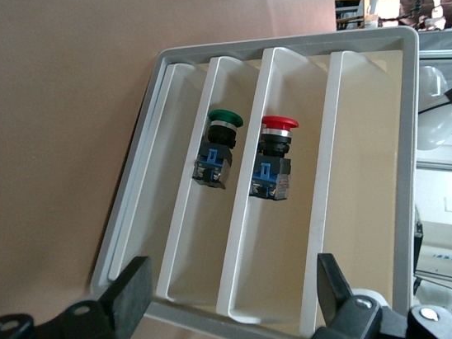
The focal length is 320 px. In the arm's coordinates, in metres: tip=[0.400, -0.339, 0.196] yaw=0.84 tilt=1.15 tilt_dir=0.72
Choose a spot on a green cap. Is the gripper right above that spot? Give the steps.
Green cap: pixel (224, 115)
Going straight down, the gripper lands at: (3, 208)
Gap right in the picture ≈ 0.159 m
Gap up in the picture ≈ 0.058 m
Picture right, in the arm's axes = (cos(yaw), sin(yaw)) = (cos(0.84), sin(0.84)) = (0.667, 0.745)
Picture up, in the arm's axes = (-sin(yaw), cos(yaw)) = (-0.745, 0.667)
Move = gap right · picture right + gap up · picture up = 0.159 · (0.667, 0.745) + 0.058 · (-0.745, 0.667) = (0.063, 0.157) m
Target = tip + move = (0.400, -0.339) + (0.063, 0.157) = (0.463, -0.182) m
Distance to move = √(0.063² + 0.157²) = 0.169 m
Lined up (within 0.02 m)? 0.169 ≥ 0.02, so no
